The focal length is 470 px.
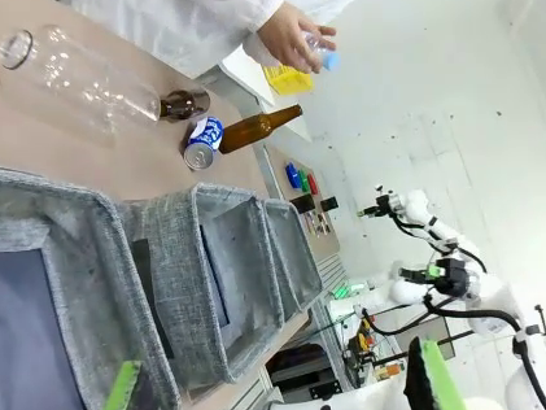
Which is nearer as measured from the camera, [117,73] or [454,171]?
[117,73]

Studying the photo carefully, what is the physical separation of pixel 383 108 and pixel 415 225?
66.63 inches

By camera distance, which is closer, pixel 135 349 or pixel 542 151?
pixel 135 349

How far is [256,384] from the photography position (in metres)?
1.061

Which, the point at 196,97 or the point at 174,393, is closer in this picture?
the point at 174,393

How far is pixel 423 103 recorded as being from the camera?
11.318 ft

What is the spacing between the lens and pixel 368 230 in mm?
3538

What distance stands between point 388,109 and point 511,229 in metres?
1.308

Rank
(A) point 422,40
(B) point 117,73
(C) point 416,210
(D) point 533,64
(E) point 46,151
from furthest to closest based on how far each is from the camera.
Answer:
(A) point 422,40, (D) point 533,64, (C) point 416,210, (B) point 117,73, (E) point 46,151

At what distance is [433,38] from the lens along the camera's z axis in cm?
341.1

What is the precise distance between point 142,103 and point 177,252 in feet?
1.126

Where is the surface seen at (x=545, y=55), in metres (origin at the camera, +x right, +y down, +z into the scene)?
(1.878, -1.061, 2.776)

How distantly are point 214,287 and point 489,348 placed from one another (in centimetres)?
318.7

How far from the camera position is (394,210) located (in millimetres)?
2174

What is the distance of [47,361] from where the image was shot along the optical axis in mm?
350

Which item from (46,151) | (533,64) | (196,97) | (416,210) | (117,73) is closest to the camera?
(46,151)

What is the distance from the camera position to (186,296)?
1.508ft

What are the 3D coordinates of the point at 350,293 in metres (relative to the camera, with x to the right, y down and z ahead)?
(0.403, 0.455, 2.378)

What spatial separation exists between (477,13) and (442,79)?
0.639 meters

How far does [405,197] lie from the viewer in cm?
214.1

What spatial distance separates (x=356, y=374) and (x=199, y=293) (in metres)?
1.897

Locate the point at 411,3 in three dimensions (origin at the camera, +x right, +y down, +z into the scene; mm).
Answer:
(1034, -1514, 3205)

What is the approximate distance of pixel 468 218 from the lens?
333.4 cm
